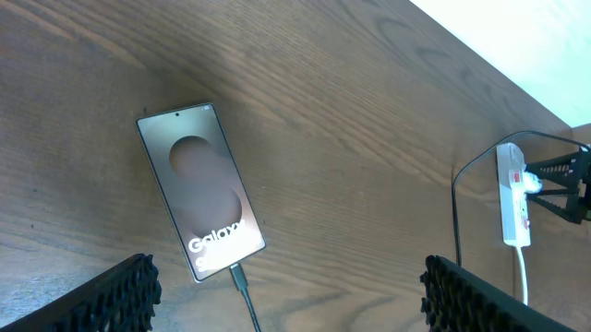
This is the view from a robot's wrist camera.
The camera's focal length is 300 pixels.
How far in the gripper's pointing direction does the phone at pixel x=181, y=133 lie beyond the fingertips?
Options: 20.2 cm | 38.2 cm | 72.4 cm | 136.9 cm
20.2 cm
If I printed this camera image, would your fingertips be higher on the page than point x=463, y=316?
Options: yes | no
yes
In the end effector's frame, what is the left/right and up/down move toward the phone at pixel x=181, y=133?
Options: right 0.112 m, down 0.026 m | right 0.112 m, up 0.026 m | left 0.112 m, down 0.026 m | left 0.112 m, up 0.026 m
left 0.112 m, down 0.026 m
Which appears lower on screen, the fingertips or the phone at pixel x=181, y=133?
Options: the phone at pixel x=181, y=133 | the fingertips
the fingertips
